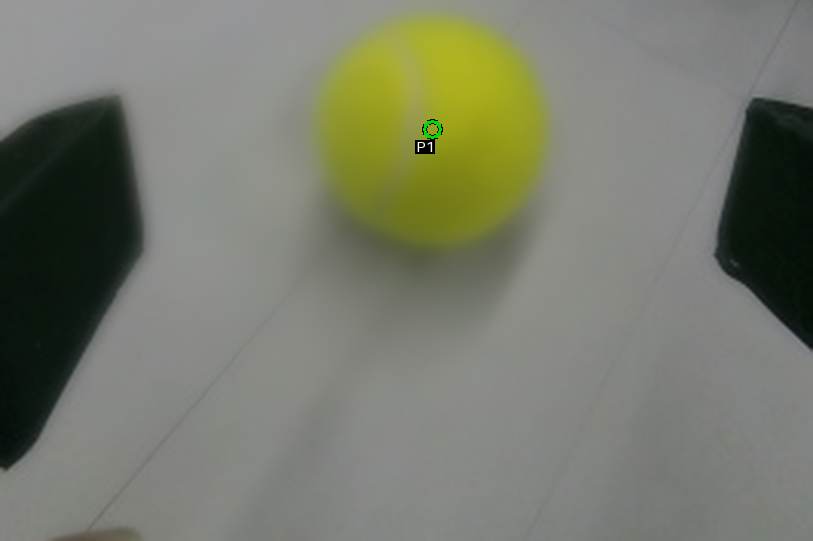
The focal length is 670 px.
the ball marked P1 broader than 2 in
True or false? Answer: true
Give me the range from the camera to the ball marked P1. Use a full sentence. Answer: The picture puts the ball marked P1 at a depth of 6.5 in.
